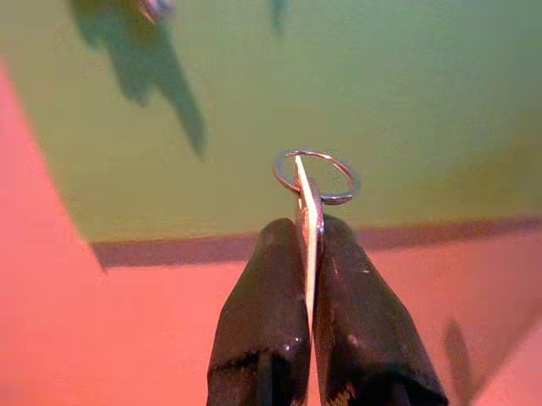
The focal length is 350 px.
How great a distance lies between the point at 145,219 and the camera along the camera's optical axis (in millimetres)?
301

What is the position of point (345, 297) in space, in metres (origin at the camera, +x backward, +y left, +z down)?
(-0.064, -0.014, 0.018)

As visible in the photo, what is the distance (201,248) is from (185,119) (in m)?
0.14

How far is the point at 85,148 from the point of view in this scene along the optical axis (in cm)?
25.2

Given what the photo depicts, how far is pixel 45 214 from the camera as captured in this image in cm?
28.6

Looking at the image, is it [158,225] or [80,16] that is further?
[158,225]

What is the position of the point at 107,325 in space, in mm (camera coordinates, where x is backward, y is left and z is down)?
(-407, 195, 145)

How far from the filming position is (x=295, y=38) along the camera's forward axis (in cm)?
22.9

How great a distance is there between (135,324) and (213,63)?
32.6 cm

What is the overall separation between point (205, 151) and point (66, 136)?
98 mm

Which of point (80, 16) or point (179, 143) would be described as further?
point (179, 143)

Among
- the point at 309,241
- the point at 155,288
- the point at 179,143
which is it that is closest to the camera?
the point at 309,241

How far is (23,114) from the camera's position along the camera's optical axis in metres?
0.23

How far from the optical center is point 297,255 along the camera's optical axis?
0.08 meters

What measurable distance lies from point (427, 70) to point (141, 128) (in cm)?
21.7

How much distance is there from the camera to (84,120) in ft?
0.79

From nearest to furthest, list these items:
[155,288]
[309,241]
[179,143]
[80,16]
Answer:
1. [309,241]
2. [80,16]
3. [179,143]
4. [155,288]

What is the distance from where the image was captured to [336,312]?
0.06m

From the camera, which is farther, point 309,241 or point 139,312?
point 139,312

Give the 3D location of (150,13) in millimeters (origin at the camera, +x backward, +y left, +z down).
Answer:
(-204, 73, -114)

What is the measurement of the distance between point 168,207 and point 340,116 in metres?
0.16

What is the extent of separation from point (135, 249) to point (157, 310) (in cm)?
10.6

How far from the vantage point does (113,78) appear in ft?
0.74
